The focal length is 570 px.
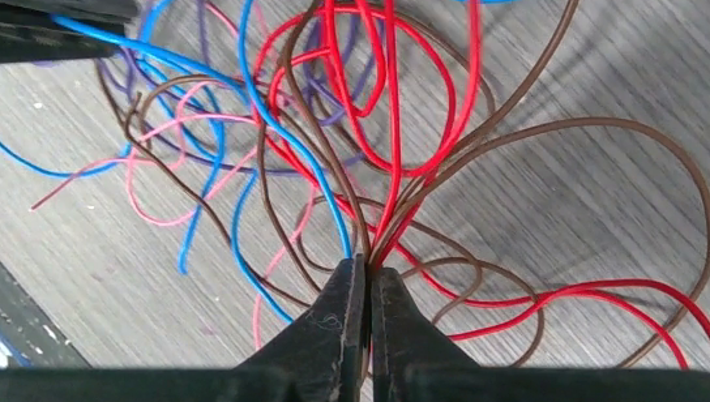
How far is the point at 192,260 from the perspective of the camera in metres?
0.24

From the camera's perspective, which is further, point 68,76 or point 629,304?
point 68,76

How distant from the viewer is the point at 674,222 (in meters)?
0.14

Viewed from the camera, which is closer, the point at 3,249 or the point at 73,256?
the point at 73,256

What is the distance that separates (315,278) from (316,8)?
0.320 ft

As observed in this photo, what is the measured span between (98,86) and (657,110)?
7.94 inches

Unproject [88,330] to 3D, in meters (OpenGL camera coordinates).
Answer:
(-0.147, -0.072, -0.315)

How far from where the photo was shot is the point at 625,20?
12.9cm

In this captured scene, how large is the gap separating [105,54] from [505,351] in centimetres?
14.7

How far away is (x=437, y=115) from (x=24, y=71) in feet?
0.63

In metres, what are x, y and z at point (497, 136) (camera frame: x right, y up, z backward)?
(0.040, 0.018, -0.155)

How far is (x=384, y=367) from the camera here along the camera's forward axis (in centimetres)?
8.0

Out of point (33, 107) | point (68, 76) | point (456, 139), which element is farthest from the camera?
point (33, 107)

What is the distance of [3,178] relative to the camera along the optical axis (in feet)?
0.96

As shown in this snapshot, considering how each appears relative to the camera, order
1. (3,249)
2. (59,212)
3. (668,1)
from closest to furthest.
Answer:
(668,1), (59,212), (3,249)

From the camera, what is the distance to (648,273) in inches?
5.85

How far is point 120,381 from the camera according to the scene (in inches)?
1.35

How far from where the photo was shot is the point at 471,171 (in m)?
0.16

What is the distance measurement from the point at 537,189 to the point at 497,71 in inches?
1.36

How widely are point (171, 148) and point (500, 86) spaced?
13.3 centimetres

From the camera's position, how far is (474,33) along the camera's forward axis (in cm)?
14.1

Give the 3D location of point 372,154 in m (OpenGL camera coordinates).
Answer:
(0.006, 0.014, -0.171)

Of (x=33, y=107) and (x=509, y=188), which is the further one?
(x=33, y=107)
